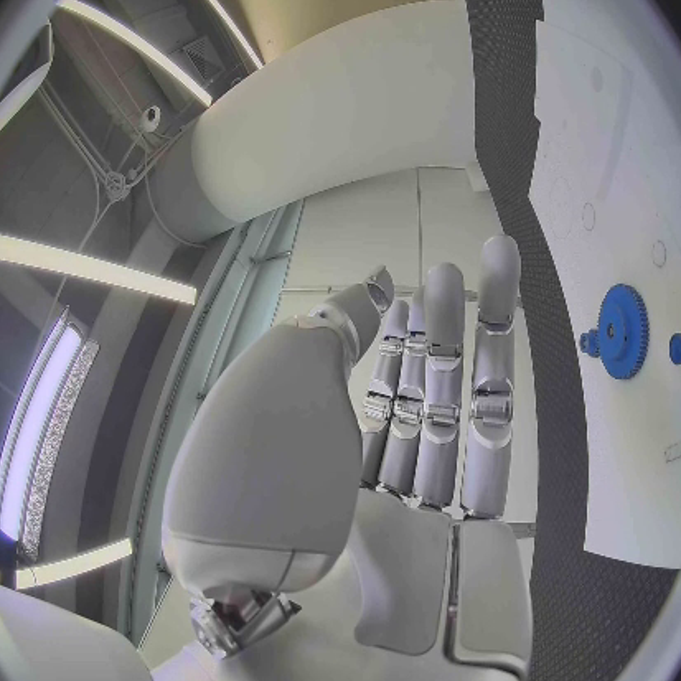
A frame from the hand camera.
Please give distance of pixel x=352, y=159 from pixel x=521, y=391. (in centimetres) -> 140.7 cm
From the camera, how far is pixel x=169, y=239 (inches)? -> 59.3 in
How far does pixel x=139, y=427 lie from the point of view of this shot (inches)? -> 46.5 in
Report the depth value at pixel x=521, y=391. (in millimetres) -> 867 mm
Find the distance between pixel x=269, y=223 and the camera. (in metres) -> 2.376 m
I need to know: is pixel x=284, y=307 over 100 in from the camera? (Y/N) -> N
